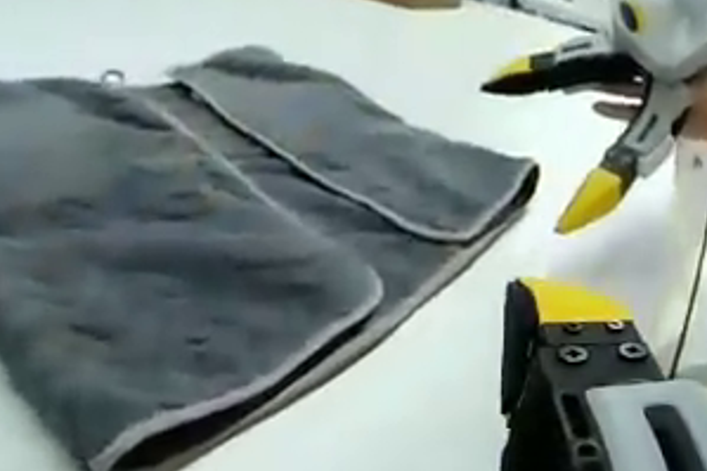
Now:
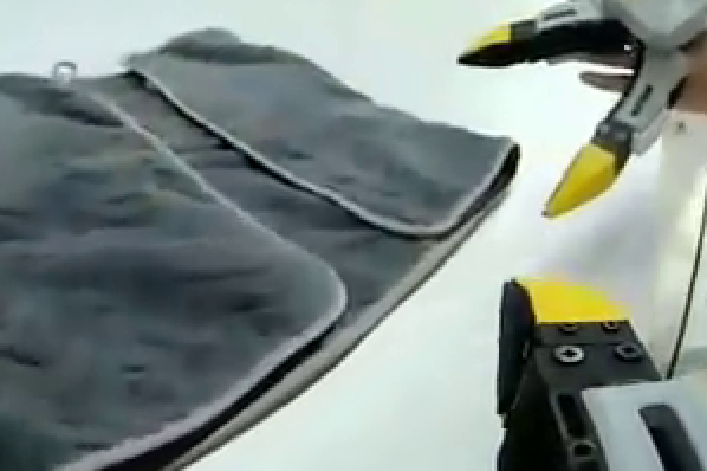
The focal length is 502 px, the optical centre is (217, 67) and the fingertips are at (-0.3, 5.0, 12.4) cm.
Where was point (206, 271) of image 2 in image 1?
[261, 260]
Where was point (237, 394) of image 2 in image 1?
[292, 365]
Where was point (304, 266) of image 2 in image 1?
[344, 261]
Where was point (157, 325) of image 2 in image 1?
[218, 305]
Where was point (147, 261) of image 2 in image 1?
[207, 250]
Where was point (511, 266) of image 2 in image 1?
[528, 273]
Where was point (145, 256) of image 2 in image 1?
[205, 246]
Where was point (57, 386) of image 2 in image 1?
[128, 357]
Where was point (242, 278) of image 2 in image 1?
[291, 268]
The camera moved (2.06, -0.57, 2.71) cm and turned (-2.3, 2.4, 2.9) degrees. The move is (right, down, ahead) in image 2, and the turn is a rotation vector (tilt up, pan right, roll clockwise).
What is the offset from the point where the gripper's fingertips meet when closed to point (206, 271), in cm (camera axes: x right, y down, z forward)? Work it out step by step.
Match in image 1: (261, 260)
Lens distortion: too large to triangulate
Estimated depth ~ 20.6 cm
Right of the camera ~ -0.5 cm
Down from the camera ~ 8.9 cm
Offset = (right, down, depth) - fingertips = (-0.5, 8.9, 20.6) - (-0.3, 5.0, 12.4) = (-0.2, 3.9, 8.2) cm
Is that point where the fingertips would close? no
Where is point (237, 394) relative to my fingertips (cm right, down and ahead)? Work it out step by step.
Match in image 1: (292, 365)
Lens distortion: too large to triangulate
Estimated depth ~ 14.8 cm
Right of the camera ~ 0.7 cm
Down from the camera ~ 11.4 cm
Offset = (right, down, depth) - fingertips = (0.7, 11.4, 14.8) - (-0.3, 5.0, 12.4) = (1.0, 6.4, 2.4) cm
Is that point where the fingertips would close? no
